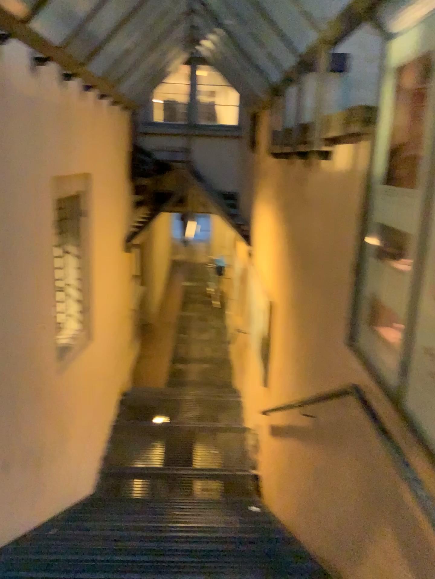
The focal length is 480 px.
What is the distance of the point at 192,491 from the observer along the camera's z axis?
454 cm

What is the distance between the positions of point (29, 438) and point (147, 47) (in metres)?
3.23

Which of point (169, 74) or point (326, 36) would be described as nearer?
point (326, 36)

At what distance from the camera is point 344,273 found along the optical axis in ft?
7.21

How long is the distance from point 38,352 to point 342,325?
2.35 metres

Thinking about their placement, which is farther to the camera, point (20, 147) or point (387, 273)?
point (20, 147)

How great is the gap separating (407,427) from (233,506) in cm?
286

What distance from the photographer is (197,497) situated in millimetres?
4316

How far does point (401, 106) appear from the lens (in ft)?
5.42

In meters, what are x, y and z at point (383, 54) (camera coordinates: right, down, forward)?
(0.62, -0.86, 1.81)

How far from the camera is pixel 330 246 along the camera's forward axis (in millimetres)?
2363

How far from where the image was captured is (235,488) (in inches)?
186

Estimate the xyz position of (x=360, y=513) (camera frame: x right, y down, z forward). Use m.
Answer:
(0.57, 0.91, 1.90)

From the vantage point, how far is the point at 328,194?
2.38 metres

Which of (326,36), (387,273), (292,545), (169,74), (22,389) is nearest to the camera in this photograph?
(387,273)

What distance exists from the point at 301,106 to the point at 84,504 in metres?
3.92

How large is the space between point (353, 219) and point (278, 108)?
2.90m

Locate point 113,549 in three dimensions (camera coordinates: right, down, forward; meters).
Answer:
(-0.56, 1.44, 2.60)

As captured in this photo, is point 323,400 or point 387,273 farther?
point 323,400

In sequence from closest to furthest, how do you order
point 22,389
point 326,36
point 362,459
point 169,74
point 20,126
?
point 362,459 < point 326,36 < point 20,126 < point 22,389 < point 169,74

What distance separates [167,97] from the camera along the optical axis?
4.30 meters

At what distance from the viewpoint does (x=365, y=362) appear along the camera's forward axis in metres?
1.92

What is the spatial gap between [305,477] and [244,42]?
3.03m
